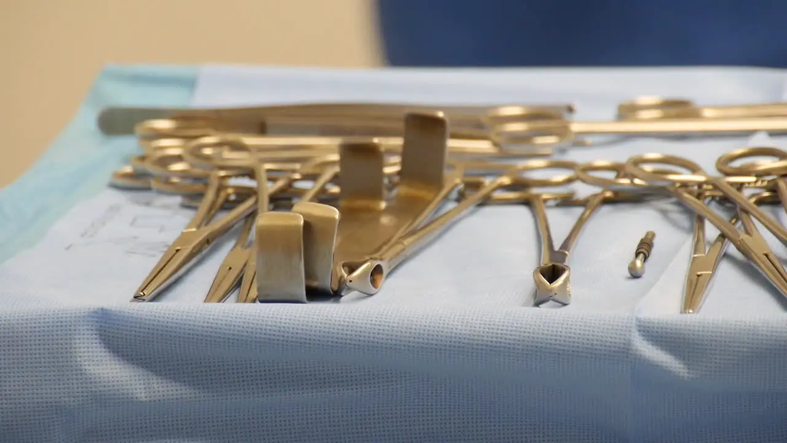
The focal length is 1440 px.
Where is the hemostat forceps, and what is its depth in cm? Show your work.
Location: (427, 233)
Edge pixels: (347, 283), (570, 192)
Span in pixels = √((570 − 347)² + (283 − 192)²) = 241 px
Real span ≈ 9.2 cm
Depth = focal length × real span ÷ span in pixels = 1440 × 9.2 ÷ 241 = 55.0 cm
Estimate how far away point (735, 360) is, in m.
0.47
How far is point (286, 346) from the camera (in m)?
0.48
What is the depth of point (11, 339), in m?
0.49
